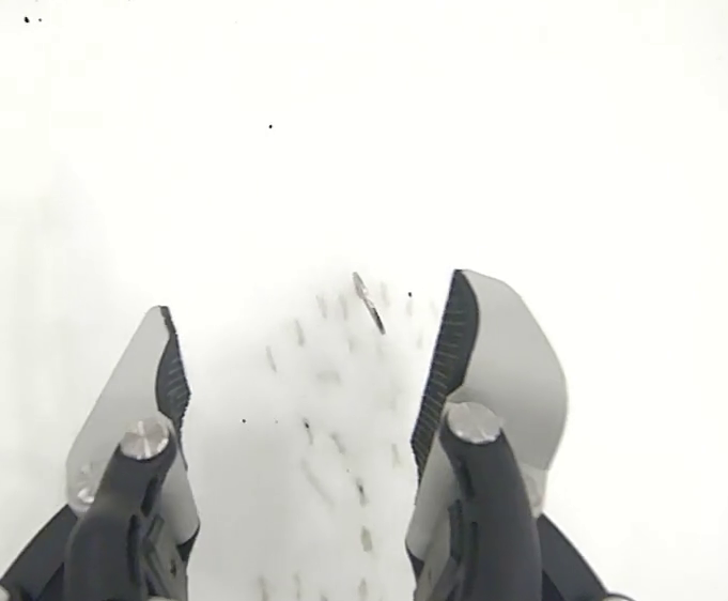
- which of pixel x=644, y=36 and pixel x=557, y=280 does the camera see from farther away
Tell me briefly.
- Comparing pixel x=644, y=36 with pixel x=557, y=280, the object at greater depth is pixel x=644, y=36.
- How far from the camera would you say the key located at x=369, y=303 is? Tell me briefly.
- The key located at x=369, y=303 has a depth from the camera of 16.6 centimeters.
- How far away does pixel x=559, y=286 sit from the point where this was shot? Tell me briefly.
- Pixel x=559, y=286 has a depth from the camera of 17.9 centimeters.
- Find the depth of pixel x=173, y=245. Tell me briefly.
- The camera sees pixel x=173, y=245 at a depth of 16.0 centimeters.
